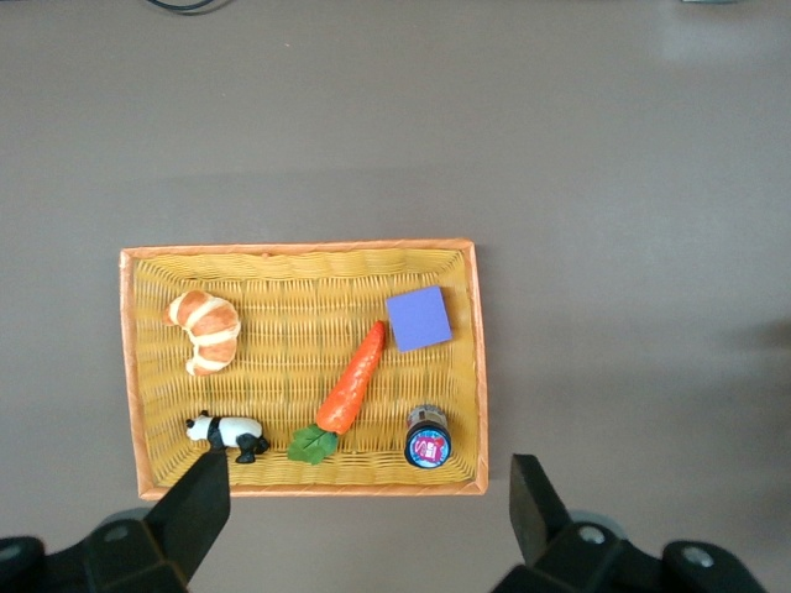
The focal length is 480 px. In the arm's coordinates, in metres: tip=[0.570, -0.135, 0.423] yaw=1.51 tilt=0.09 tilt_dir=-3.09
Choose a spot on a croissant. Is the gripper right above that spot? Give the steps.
Croissant: at (204, 315)
Where the gripper would land: (395, 355)
Error right in the image ≈ -0.214 m
Error up in the image ≈ 0.053 m
Image right, in the arm's axes = (cos(yaw), sin(yaw)) = (cos(1.51), sin(1.51)) = (0.061, 0.998)
Image up, in the arm's axes = (-sin(yaw), cos(yaw)) = (-0.998, 0.061)
Move = error right × image right + error up × image up = -0.214 × (0.061, 0.998) + 0.053 × (-0.998, 0.061) = (-0.066, -0.210) m
Goal = tip + move = (0.570, -0.135) + (-0.066, -0.210) = (0.504, -0.345) m
Length of the move = √((-0.066)² + (-0.210)²) = 0.220 m
Lined up (within 0.02 m)? 0.220 ≥ 0.02, so no
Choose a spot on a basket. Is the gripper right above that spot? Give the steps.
Basket: at (309, 299)
Where the gripper would land: (395, 355)
Error right in the image ≈ -0.103 m
Error up in the image ≈ 0.069 m
Image right, in the arm's axes = (cos(yaw), sin(yaw)) = (cos(1.51), sin(1.51)) = (0.061, 0.998)
Image up, in the arm's axes = (-sin(yaw), cos(yaw)) = (-0.998, 0.061)
Move = error right × image right + error up × image up = -0.103 × (0.061, 0.998) + 0.069 × (-0.998, 0.061) = (-0.075, -0.099) m
Goal = tip + move = (0.570, -0.135) + (-0.075, -0.099) = (0.495, -0.234) m
Length of the move = √((-0.075)² + (-0.099)²) = 0.124 m
Lined up (within 0.02 m)? 0.124 ≥ 0.02, so no
